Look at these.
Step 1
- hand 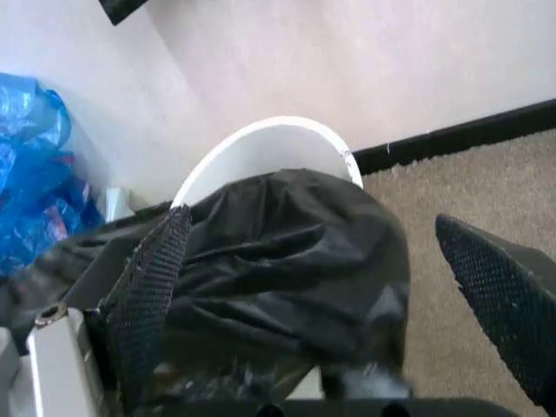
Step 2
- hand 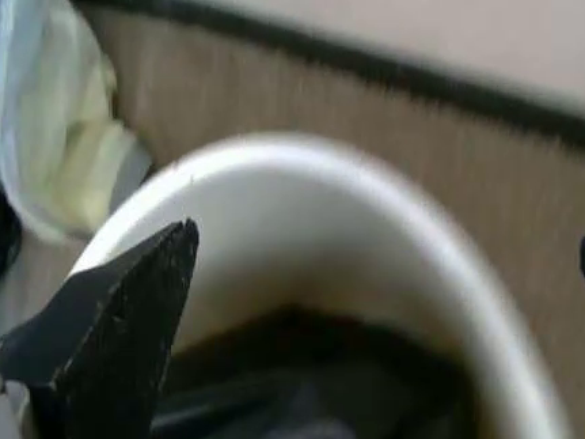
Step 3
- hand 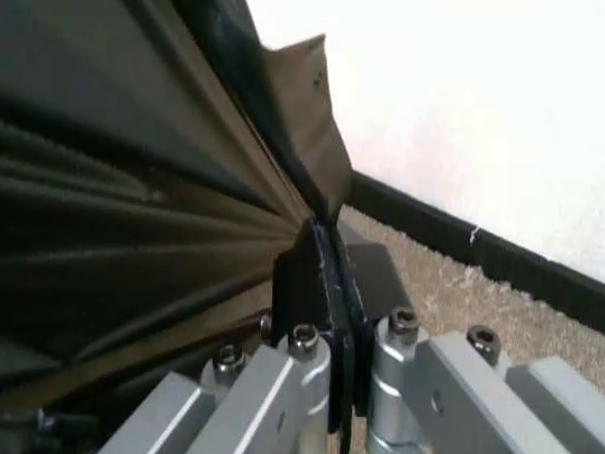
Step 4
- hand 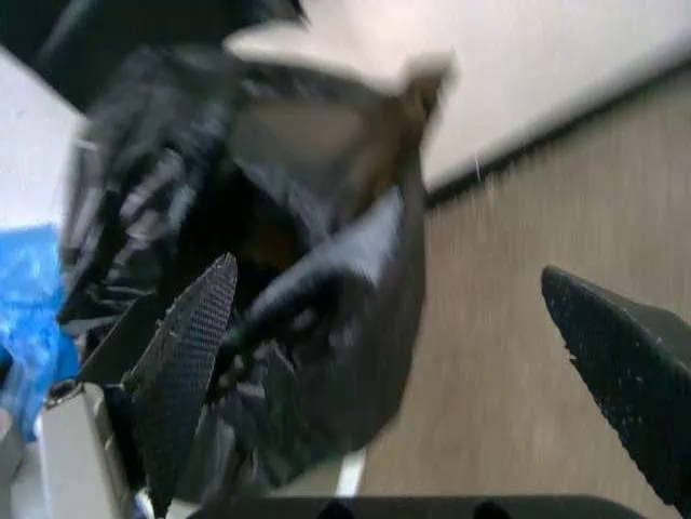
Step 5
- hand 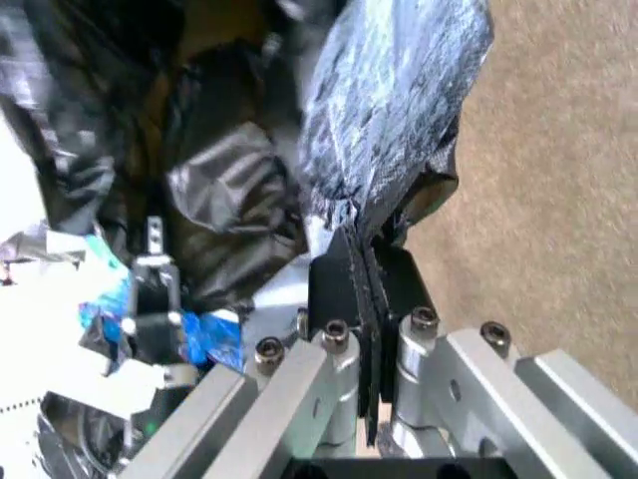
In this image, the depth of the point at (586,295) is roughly 15.0 in.
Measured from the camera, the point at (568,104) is 15.5 in away.
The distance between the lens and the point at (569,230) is 15.5 in.
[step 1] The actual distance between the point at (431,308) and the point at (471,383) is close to 3.7 in.
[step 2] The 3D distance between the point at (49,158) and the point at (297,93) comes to 11.3 in.
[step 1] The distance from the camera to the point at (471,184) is 21.4 in.
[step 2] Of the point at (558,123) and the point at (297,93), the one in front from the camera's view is the point at (558,123).
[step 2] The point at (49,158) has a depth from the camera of 20.6 in.
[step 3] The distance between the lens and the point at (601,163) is 13.6 in.
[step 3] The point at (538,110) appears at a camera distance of 13.8 in.
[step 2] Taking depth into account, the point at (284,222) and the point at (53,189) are 15.4 in apart.
